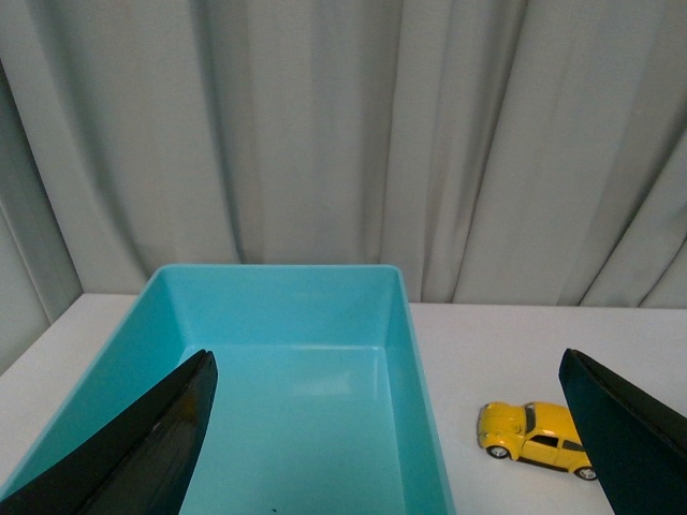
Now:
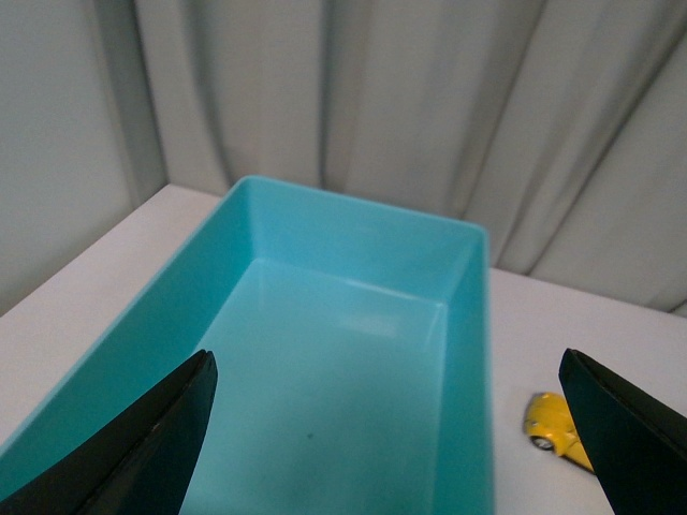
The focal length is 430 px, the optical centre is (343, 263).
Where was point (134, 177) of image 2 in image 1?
[44, 293]
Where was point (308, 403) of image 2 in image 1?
[267, 478]
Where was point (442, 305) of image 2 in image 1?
[379, 348]
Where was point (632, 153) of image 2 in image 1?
[502, 177]
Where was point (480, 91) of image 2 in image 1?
[363, 149]
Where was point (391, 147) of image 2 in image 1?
[297, 212]
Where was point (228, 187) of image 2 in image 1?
[145, 282]
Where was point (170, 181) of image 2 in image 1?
[84, 291]
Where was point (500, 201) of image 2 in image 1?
[407, 240]
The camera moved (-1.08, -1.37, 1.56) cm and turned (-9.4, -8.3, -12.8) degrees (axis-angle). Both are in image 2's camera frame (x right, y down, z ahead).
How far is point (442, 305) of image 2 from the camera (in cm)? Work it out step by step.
In image 1: (379, 348)
Lens distortion: small
Corrected for the turn = (379, 348) rotated by (9.4, 8.3, 12.8) degrees = (429, 291)
Parallax in y = 291 - 305 = -14 px
Pixels from centre = 291 - 263 = 28 px
Depth = (focal length · move down - pixels from centre · move ahead) / parallax = (430 · (-1.37) - 28 · 1.56) / (-14) = (-589.1 - 43.68) / (-14) = -632.78 / (-14) = 45.2 cm
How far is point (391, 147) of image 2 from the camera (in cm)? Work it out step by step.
In image 1: (297, 212)
Lens distortion: small
Corrected for the turn = (297, 212) rotated by (9.4, 8.3, 12.8) degrees = (379, 137)
Parallax in x = 379 - 391 = -12 px
Pixels from centre = 379 - 343 = 36 px
Depth = (focal length · move right - pixels from centre · move ahead) / parallax = (430 · (-1.08) - 36 · 1.56) / (-12) = (-464.4 - 56.16) / (-12) = -520.56 / (-12) = 43.4 cm
